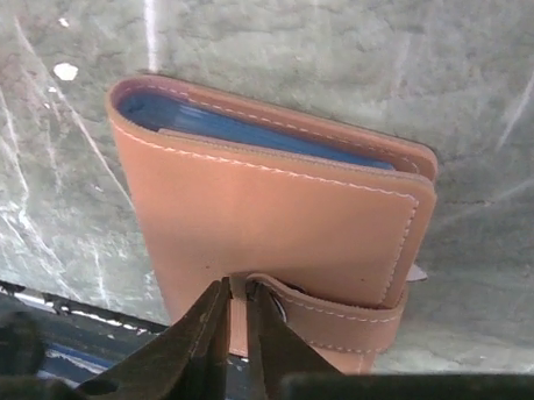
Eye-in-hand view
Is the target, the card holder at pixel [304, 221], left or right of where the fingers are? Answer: right
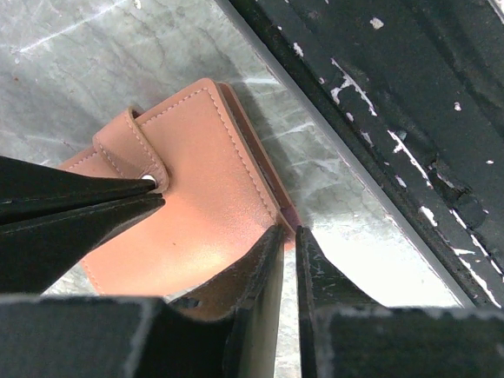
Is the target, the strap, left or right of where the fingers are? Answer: left
